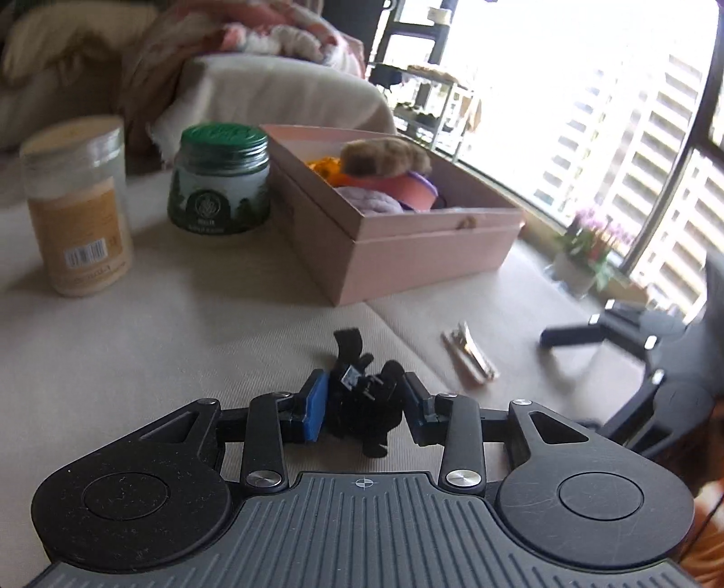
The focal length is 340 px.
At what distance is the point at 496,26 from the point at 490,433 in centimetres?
280.2

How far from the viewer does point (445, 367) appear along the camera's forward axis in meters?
0.21

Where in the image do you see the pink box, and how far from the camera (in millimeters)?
(420, 244), 227 millimeters

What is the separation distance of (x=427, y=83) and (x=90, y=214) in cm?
269.3

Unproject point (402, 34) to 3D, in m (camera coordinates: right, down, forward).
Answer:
(0.353, -2.331, 2.315)

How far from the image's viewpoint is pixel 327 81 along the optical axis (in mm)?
362

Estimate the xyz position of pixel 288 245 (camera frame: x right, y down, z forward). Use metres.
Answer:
(-0.059, -0.041, 0.263)

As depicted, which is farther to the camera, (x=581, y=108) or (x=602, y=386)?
(x=581, y=108)

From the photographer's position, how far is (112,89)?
539mm

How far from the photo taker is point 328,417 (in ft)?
0.45

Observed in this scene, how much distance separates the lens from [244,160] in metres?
0.21

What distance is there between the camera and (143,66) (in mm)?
417

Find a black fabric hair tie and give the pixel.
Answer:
(362, 403)

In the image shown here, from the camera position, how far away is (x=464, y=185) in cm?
34.4

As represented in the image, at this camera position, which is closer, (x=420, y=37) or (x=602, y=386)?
(x=602, y=386)

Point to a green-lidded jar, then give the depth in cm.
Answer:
[220,181], 20.5 cm

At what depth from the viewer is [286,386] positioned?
0.552ft

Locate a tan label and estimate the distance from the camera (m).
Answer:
[77,208], 0.135 m

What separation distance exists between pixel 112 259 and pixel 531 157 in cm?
253.3

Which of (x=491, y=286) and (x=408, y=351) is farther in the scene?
(x=491, y=286)

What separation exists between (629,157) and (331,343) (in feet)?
7.97
